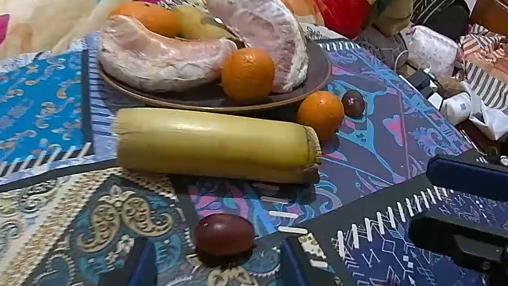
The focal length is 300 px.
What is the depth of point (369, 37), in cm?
64.3
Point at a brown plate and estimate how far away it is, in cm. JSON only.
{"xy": [202, 98], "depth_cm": 20.2}
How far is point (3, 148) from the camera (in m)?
0.169
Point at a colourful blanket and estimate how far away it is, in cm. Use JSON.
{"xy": [1, 12], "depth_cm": 38.9}
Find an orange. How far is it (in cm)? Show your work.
Position in the image: (319, 111)
Opposite edges: (305, 99), (339, 127)
Apparent span = √((339 − 305)² + (127 − 99)²) = 44 px
Actual span ≈ 2.8 cm
Depth = focal length × actual span ÷ apparent span = 300 × 2.8 ÷ 44 = 19.1 cm
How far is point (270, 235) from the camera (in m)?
0.144
